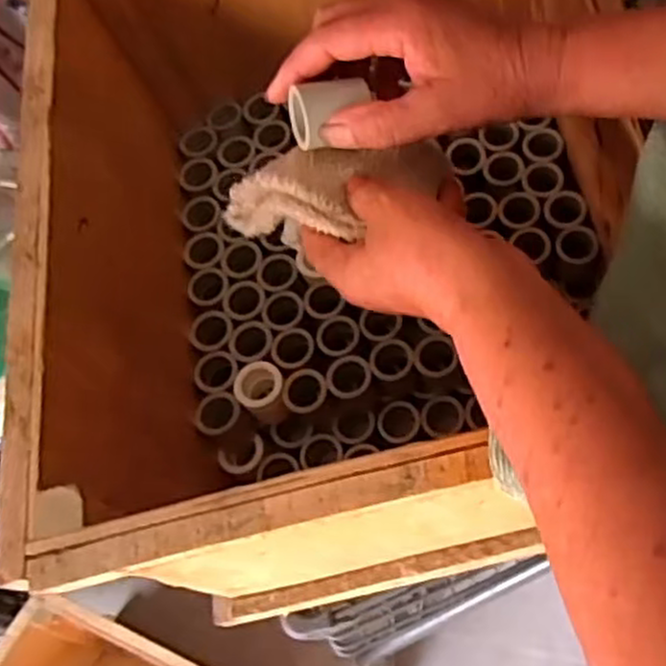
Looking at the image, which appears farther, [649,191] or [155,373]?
[155,373]

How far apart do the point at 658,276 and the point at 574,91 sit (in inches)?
4.04

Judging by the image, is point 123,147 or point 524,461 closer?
point 524,461

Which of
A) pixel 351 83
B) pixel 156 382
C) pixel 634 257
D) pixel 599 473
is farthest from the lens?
pixel 156 382

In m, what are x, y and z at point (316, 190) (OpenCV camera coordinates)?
(-0.005, -0.072, 0.390)

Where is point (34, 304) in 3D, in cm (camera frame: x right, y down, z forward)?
(-14.5, -1.5, 41.2)

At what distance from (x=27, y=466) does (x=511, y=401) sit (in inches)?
8.87

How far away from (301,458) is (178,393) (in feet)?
0.32

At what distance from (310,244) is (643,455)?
0.20m

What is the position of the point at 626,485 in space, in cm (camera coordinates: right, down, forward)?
(10.0, 5.2, 24.3)

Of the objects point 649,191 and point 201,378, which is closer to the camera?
point 649,191

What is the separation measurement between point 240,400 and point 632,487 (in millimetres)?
346

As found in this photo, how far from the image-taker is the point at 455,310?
0.989 ft

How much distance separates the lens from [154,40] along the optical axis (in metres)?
0.61

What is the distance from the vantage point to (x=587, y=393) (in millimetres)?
263

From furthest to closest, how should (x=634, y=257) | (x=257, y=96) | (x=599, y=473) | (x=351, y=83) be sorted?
(x=257, y=96)
(x=351, y=83)
(x=634, y=257)
(x=599, y=473)

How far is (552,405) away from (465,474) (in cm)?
6.7

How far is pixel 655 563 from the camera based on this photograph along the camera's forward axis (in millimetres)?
226

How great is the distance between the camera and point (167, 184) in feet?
2.04

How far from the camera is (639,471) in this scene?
0.25m

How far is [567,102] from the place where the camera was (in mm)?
352

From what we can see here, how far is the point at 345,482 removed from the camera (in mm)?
329

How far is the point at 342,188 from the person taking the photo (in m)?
0.40
